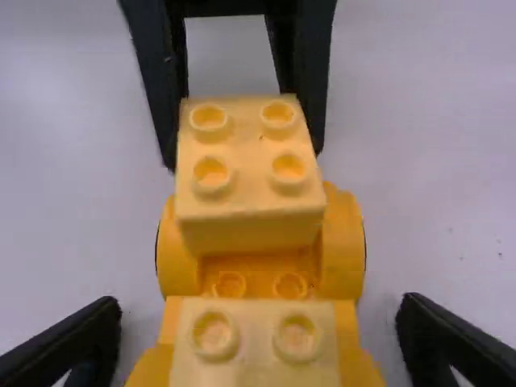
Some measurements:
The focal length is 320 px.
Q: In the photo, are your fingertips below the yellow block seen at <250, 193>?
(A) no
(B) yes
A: (B) yes
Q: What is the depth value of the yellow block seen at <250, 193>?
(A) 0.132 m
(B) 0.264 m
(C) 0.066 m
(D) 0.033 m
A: (C) 0.066 m
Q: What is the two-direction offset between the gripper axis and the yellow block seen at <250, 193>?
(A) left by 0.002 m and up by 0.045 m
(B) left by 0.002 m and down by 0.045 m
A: (A) left by 0.002 m and up by 0.045 m
